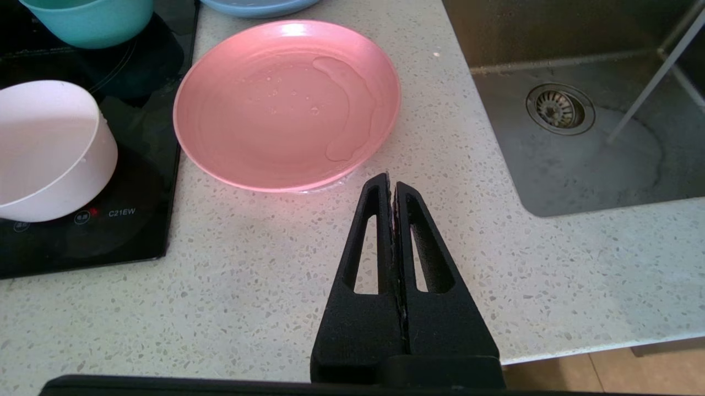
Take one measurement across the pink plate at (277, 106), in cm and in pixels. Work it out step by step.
Physical size ~ 20.1 cm
Edge pixels: (174, 106), (399, 106)
Size in pixels = 399 - 174 = 225 px
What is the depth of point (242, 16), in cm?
40.8
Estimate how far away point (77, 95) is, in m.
0.316
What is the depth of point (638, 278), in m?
0.262
